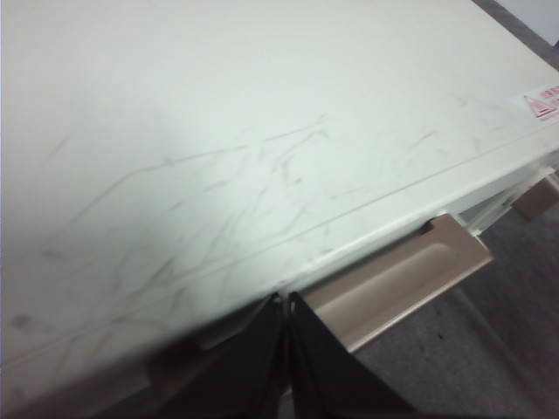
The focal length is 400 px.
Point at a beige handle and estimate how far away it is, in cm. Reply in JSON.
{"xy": [360, 303], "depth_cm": 14.0}
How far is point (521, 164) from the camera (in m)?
0.187
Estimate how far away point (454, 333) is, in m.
0.365
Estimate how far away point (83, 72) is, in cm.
15.7
